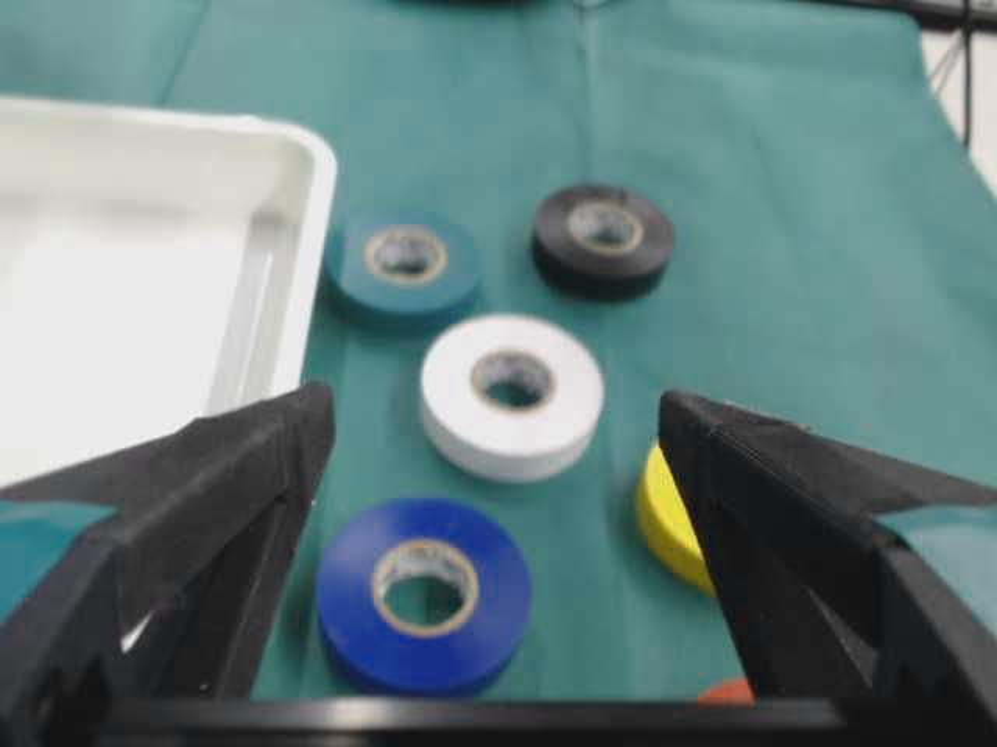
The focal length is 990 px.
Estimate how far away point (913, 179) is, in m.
0.586
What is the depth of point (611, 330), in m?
0.467
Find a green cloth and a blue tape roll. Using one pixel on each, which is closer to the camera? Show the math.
Green cloth: pixel (826, 299), depth: about 50.1 cm
Blue tape roll: pixel (455, 657), depth: about 32.8 cm
Comparison: 32.8 < 50.1
Closer: blue tape roll
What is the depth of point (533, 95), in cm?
59.9
